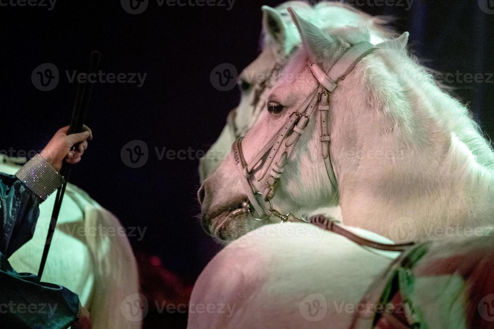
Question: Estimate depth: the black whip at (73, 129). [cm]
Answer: Approximately 122.9 cm.

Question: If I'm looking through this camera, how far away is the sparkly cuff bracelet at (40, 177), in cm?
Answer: Approximately 115.1 cm.

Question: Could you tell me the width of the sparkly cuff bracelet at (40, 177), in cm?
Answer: Approximately 8.9 cm.

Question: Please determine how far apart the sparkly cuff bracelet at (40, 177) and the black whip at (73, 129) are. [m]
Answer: Approximately 0.143 m.

